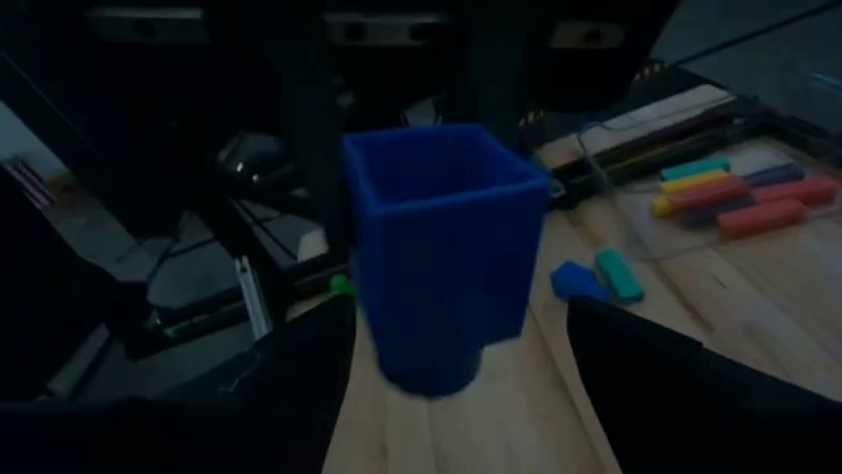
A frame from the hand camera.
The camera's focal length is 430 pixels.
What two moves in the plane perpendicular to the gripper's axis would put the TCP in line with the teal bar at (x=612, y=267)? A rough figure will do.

Right: 196 millimetres, down: 141 millimetres.

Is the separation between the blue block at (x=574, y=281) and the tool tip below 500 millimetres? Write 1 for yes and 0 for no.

1

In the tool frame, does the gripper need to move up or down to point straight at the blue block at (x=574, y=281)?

Down.

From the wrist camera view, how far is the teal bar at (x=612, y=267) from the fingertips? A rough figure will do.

Around 414 millimetres.

